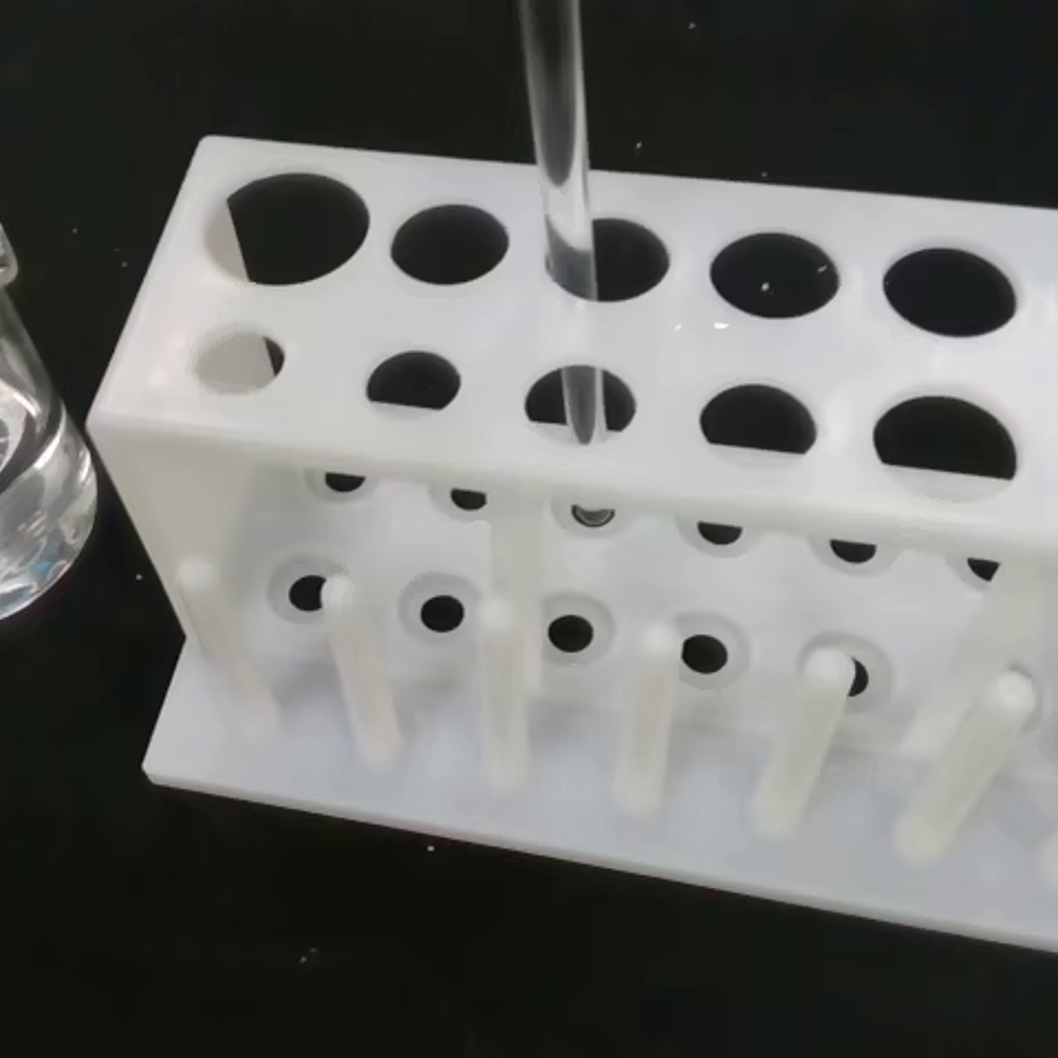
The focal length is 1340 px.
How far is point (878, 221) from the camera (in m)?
0.235
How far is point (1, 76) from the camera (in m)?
0.409
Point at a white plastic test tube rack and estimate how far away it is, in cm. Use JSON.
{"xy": [620, 571], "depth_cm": 29.6}
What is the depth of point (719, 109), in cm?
37.7
